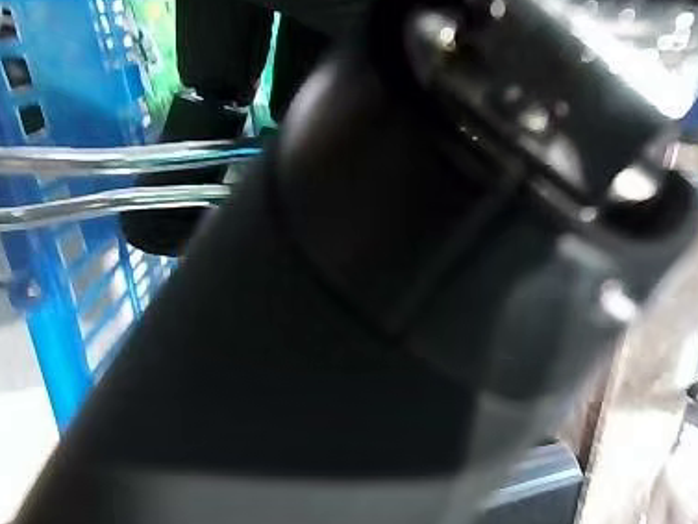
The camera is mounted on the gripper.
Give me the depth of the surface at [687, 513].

74.5 cm

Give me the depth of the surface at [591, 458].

70.6 cm

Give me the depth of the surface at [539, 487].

68.3 cm

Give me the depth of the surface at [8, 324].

51.2 cm

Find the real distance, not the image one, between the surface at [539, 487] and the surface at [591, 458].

8.7 cm

